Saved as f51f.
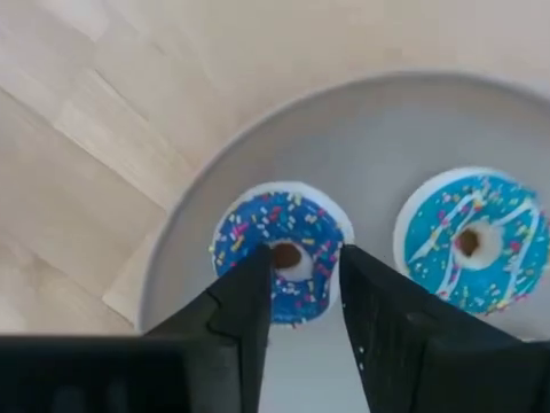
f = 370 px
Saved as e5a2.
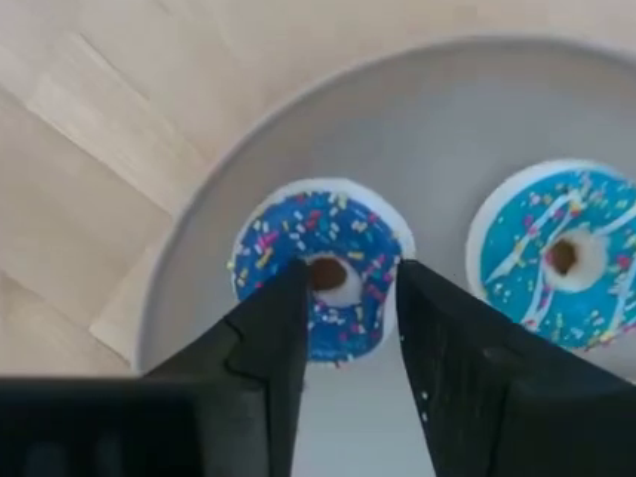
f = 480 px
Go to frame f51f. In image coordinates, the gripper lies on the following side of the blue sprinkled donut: left.
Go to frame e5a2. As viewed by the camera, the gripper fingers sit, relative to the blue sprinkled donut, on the left.
